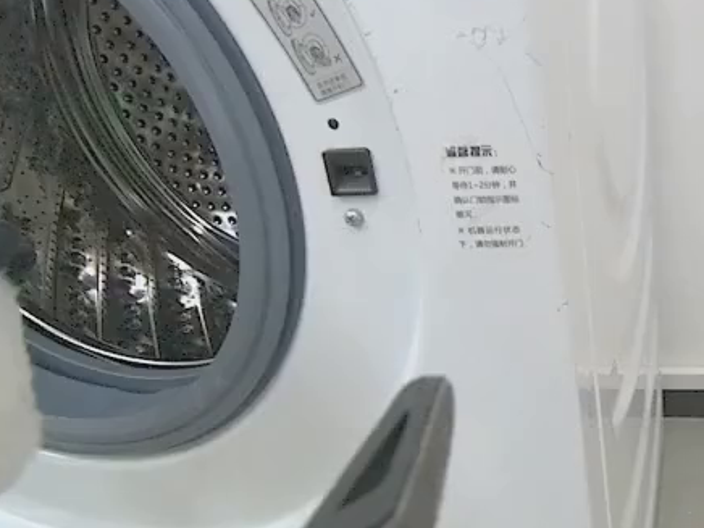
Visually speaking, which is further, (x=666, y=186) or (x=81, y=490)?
(x=666, y=186)

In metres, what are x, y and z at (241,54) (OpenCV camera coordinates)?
(-0.046, -0.092, 0.393)

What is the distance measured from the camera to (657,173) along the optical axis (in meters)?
0.826

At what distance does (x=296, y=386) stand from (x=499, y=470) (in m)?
0.124

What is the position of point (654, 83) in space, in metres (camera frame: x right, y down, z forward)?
(0.303, -0.190, 0.791)

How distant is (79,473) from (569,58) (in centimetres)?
40.0

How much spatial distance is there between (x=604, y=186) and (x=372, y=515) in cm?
41.9

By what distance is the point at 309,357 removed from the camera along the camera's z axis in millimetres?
446

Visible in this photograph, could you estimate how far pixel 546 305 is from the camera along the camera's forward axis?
0.354 meters

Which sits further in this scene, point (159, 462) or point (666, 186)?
point (666, 186)

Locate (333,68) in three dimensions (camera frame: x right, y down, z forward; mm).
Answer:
(-6, -84, 372)

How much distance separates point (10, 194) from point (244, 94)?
1.101 feet

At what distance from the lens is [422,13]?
1.069 feet

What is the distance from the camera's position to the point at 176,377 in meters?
0.582

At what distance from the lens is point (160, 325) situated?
62.7 centimetres

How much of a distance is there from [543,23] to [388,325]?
171mm

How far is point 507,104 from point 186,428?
28.8cm

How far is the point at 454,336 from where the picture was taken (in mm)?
379

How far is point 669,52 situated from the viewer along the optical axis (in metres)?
0.772

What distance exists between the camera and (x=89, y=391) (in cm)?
57.9
